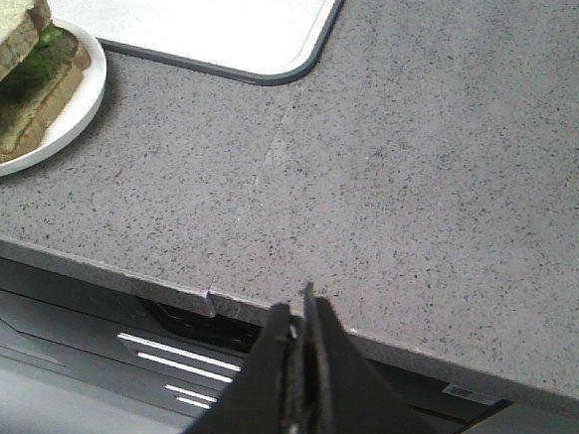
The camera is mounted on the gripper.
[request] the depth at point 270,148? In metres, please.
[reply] 0.383
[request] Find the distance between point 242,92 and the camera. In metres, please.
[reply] 0.415
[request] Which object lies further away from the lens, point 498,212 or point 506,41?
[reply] point 506,41
